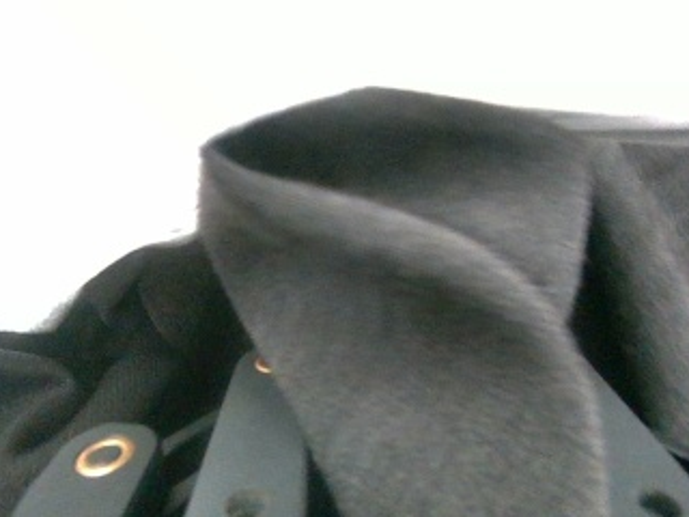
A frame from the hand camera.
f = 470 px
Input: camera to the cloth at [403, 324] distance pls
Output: It's 6.5 cm away.
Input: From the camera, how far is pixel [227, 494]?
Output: Depth: 5.4 cm.
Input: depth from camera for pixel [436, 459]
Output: The depth is 5.9 cm.
